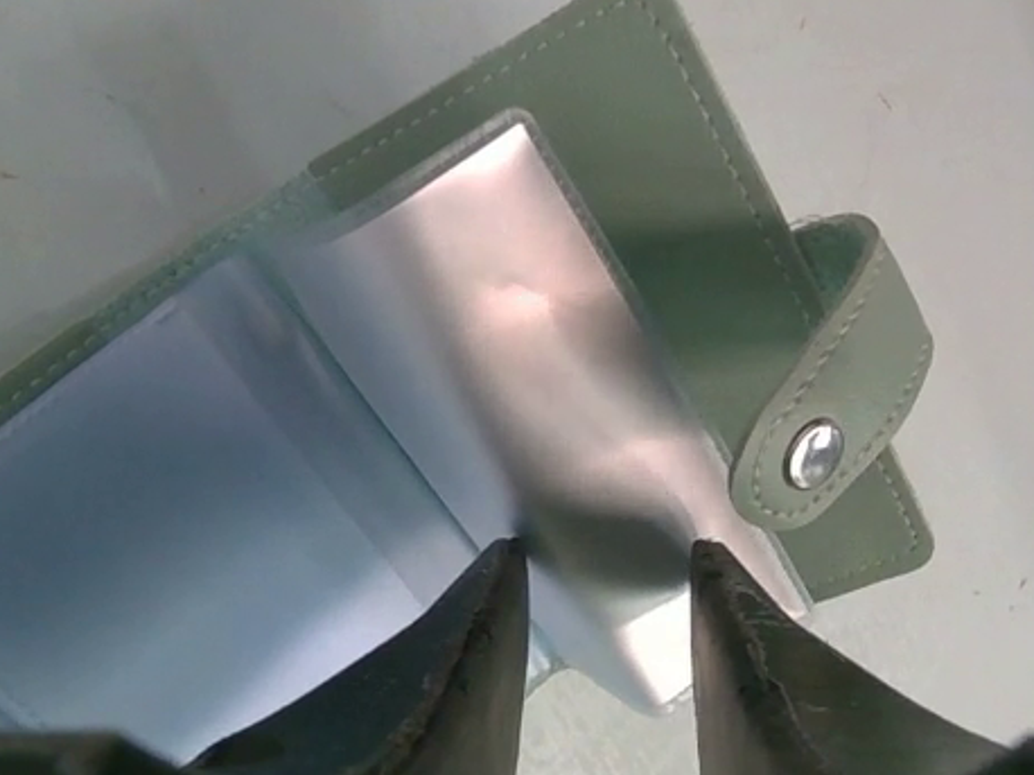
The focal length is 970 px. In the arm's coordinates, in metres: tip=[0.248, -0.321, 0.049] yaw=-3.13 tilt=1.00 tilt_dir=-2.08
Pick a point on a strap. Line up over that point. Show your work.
Strap: pixel (847, 394)
Spot straight below the gripper: (606, 559)
Gap right in the image ~ 0.014 m
Gap up in the image ~ 0.025 m
Image right, in the arm's axes = (cos(yaw), sin(yaw)) = (cos(-3.13), sin(-3.13)) = (-1.000, -0.012)
Image up, in the arm's axes = (-sin(yaw), cos(yaw)) = (0.012, -1.000)
Move = gap right * image right + gap up * image up = 0.014 * (-1.000, -0.012) + 0.025 * (0.012, -1.000) = (-0.014, -0.025) m
Target = tip + move = (0.248, -0.321) + (-0.014, -0.025) = (0.234, -0.346) m
Length of the move = sqrt((-0.014)**2 + (-0.025)**2) = 0.029 m
Lined up to begin with (within 0.02 m)? 0.029 >= 0.02, so no
